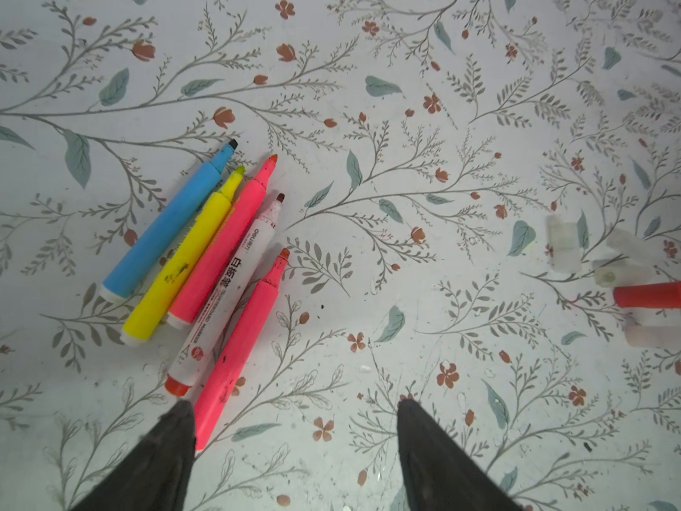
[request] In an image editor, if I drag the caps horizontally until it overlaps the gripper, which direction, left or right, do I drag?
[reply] left
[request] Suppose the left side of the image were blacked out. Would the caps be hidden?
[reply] no
